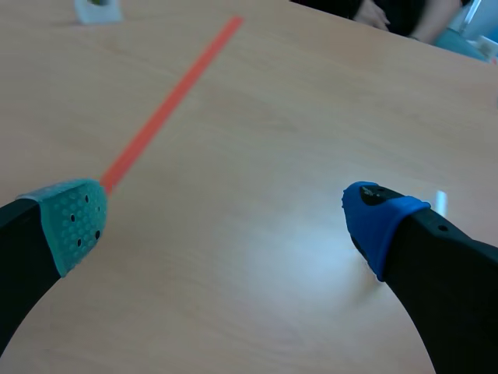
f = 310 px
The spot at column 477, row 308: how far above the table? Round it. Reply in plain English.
Relative to the table, the height of the spot at column 477, row 308 is 25 cm.
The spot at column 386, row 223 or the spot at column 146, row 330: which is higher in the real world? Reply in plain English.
Of the spot at column 386, row 223 and the spot at column 146, row 330, the spot at column 386, row 223 is higher.
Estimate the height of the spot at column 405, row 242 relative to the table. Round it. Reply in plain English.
Relative to the table, the height of the spot at column 405, row 242 is 23 cm.
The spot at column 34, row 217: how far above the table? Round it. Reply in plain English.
Measured up from the table, the spot at column 34, row 217 is at 23 cm.
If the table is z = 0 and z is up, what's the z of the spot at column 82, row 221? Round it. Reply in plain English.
Relative to the table, the height of the spot at column 82, row 221 is 22 cm.
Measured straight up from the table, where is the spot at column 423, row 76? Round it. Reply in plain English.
The spot at column 423, row 76 is 0 cm above the table.
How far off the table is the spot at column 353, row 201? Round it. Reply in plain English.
Relative to the table, the height of the spot at column 353, row 201 is 22 cm.
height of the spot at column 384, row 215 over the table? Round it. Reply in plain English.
The spot at column 384, row 215 is 23 cm above the table.
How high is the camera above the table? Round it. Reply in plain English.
The camera is 31 cm above the table.
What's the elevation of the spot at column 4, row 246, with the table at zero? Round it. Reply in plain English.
The spot at column 4, row 246 is 24 cm above the table.
